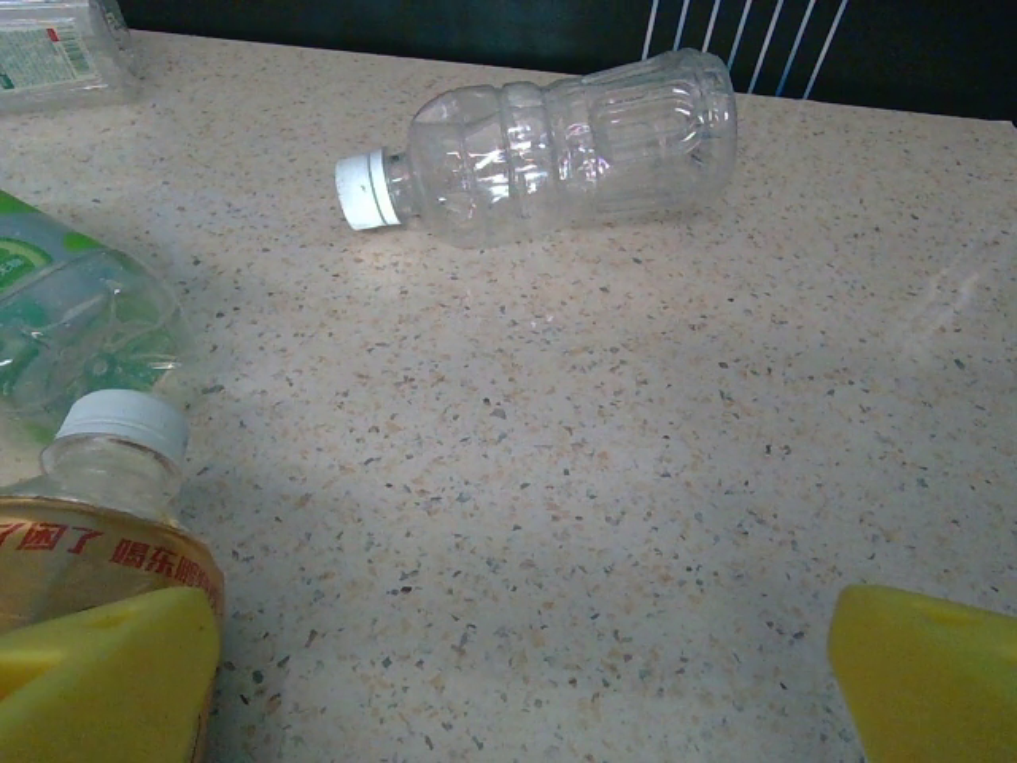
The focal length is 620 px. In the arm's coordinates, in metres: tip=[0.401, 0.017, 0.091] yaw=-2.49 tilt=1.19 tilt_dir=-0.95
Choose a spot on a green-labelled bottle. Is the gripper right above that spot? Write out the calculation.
Green-labelled bottle: pixel (64, 317)
Going straight down, the gripper lands at: (495, 744)
Error right in the picture: about -0.121 m
Error up in the picture: about 0.089 m
Picture right, in the arm's axes = (cos(yaw), sin(yaw)) = (cos(-2.49), sin(-2.49)) = (-0.795, -0.606)
Picture up, in the arm's axes = (-sin(yaw), cos(yaw)) = (0.606, -0.795)
Move = error right * picture right + error up * picture up = -0.121 * (-0.795, -0.606) + 0.089 * (0.606, -0.795) = (0.150, 0.003) m
Goal = tip + move = (0.401, 0.017) + (0.150, 0.003) = (0.551, 0.020) m
Length of the move = sqrt(0.150^2 + 0.003^2) = 0.150 m
Lined up (within 0.02 m)? 0.150 >= 0.02, so no
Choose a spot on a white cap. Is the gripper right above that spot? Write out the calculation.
White cap: pixel (127, 420)
Going straight down, the gripper lands at: (495, 744)
Error right in the picture: about -0.097 m
Error up in the picture: about 0.061 m
Picture right, in the arm's axes = (cos(yaw), sin(yaw)) = (cos(-2.49), sin(-2.49)) = (-0.795, -0.606)
Picture up, in the arm's axes = (-sin(yaw), cos(yaw)) = (0.606, -0.795)
Move = error right * picture right + error up * picture up = -0.097 * (-0.795, -0.606) + 0.061 * (0.606, -0.795) = (0.114, 0.010) m
Goal = tip + move = (0.401, 0.017) + (0.114, 0.010) = (0.515, 0.027) m
Length of the move = sqrt(0.114^2 + 0.010^2) = 0.114 m
Lined up (within 0.02 m)? 0.114 >= 0.02, so no
